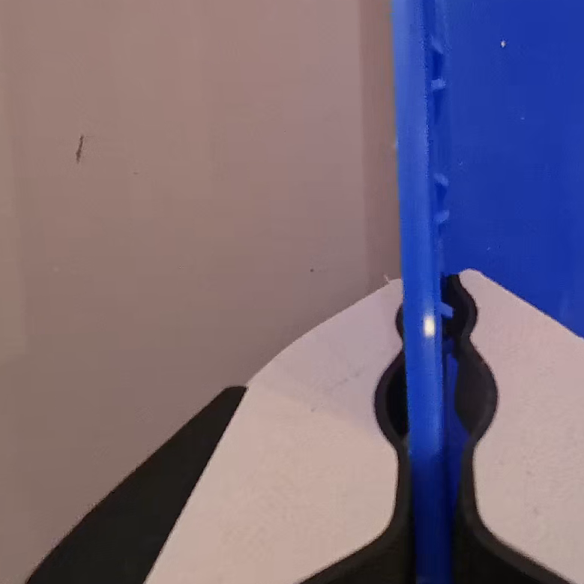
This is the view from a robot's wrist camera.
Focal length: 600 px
Looking at this photo, what's the depth of the worktop located at 148,1 in inches? Format: JSON Answer: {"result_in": 8.1}
dist the worktop located at 148,1 to pixel 181,158 in inches? Format: JSON Answer: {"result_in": 1.9}
Give me the depth of pixel 116,64. In inches, please. Format: JSON Answer: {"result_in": 8.1}
Find the distance between pixel 49,437 and the camera. In inches, please. Format: JSON Answer: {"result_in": 7.7}
Can you tell how far pixel 190,386 is from the camera in inches? Format: JSON Answer: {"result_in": 7.5}
what depth is pixel 181,158 at
In inches, please. Format: JSON Answer: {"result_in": 7.8}
From the camera, how far is pixel 552,501 in inches? Format: JSON Answer: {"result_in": 2.7}
distance camera pixel 100,15
In inches, please. Format: JSON Answer: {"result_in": 8.2}
